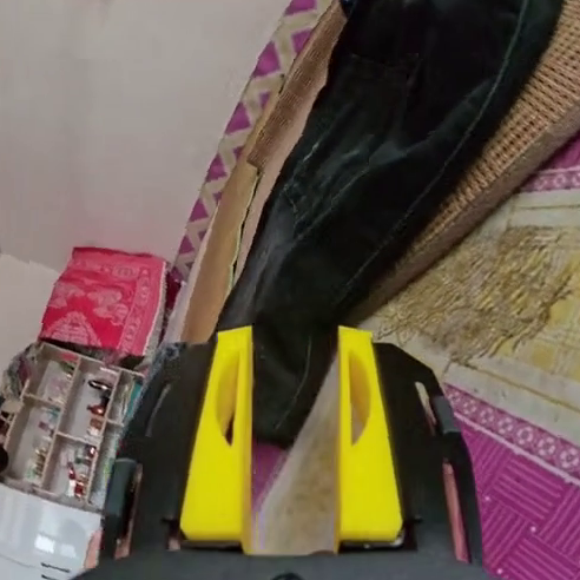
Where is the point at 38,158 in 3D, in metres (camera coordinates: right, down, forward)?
(-1.967, -1.098, 2.151)

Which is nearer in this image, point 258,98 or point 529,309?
point 529,309

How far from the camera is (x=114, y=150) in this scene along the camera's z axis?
84.66 inches

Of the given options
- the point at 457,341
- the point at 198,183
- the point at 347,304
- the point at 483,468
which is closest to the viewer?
the point at 483,468

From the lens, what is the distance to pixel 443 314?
0.522 feet

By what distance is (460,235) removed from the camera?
16.4 centimetres

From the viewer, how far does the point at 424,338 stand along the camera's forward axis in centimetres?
16.5

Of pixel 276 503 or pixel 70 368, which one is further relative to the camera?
pixel 70 368

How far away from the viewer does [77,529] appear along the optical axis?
1.547 meters

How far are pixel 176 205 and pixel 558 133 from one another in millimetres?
2657

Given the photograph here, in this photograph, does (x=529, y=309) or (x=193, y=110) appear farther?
(x=193, y=110)

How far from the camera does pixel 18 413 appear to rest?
204.3cm

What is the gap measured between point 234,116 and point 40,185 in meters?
1.783

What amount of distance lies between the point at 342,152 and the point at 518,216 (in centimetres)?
20.5

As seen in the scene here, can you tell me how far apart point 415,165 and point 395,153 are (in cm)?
1.7

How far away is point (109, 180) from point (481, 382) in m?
2.806

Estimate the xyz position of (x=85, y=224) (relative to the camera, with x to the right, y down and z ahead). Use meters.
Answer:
(-1.788, -0.619, 2.653)

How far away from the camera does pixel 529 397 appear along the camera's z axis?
0.327ft

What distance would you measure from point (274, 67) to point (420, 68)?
1851 millimetres

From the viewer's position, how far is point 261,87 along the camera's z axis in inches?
70.45

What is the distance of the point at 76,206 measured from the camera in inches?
98.96

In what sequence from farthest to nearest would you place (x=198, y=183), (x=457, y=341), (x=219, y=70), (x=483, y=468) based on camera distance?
(x=198, y=183) → (x=219, y=70) → (x=457, y=341) → (x=483, y=468)

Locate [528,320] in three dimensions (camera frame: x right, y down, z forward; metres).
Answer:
(0.094, 0.009, 0.113)
